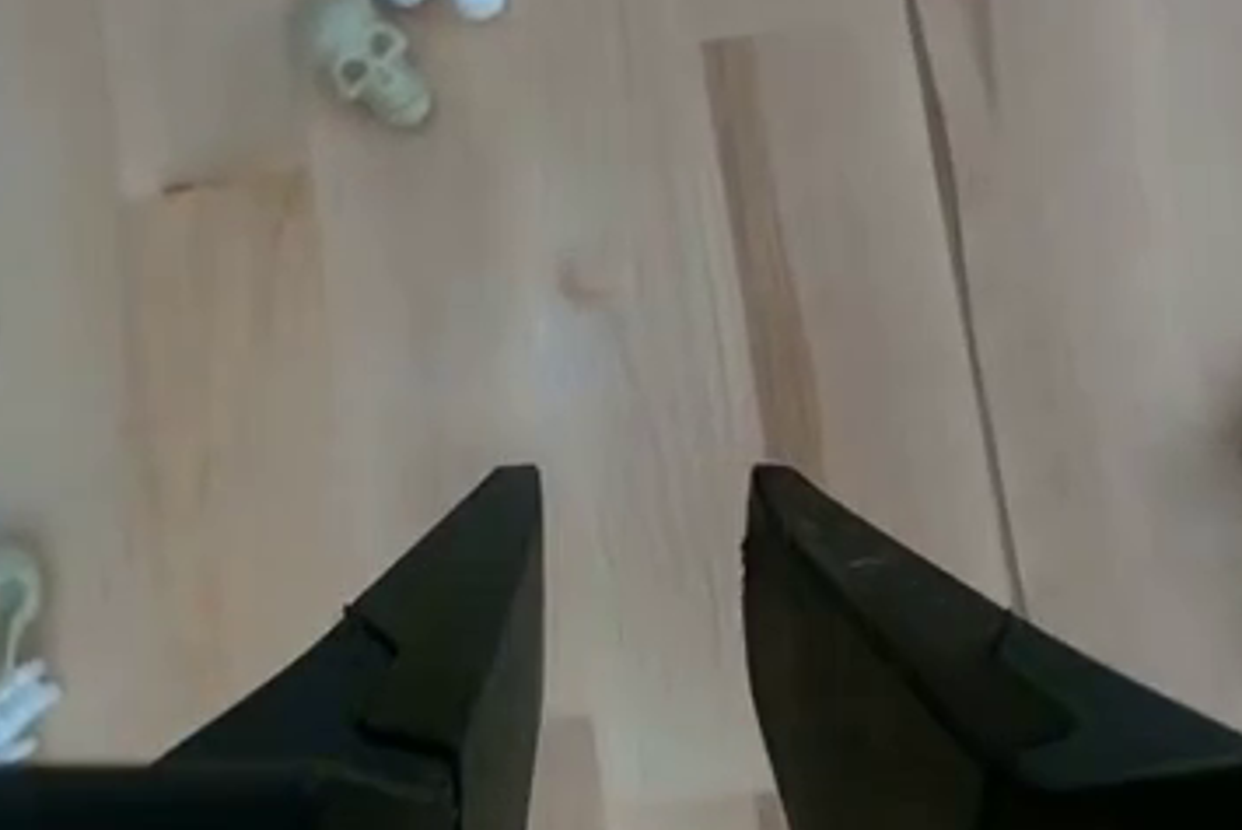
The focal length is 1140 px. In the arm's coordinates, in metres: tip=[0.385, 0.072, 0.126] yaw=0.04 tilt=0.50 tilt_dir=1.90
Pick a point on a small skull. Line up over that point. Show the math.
Small skull: at (372, 61)
Going straight down, the gripper lands at: (707, 504)
Error right in the image ≈ -0.065 m
Error up in the image ≈ 0.091 m
Image right, in the arm's axes = (cos(yaw), sin(yaw)) = (cos(0.04), sin(0.04)) = (0.999, 0.040)
Image up, in the arm's axes = (-sin(yaw), cos(yaw)) = (-0.040, 0.999)
Move = error right × image right + error up × image up = -0.065 × (0.999, 0.040) + 0.091 × (-0.040, 0.999) = (-0.069, 0.088) m
Target = tip + move = (0.385, 0.072) + (-0.069, 0.088) = (0.316, 0.160) m
Distance to move = √((-0.069)² + 0.088²) = 0.112 m
Lined up before moving (within 0.02 m)? 0.112 ≥ 0.02, so no
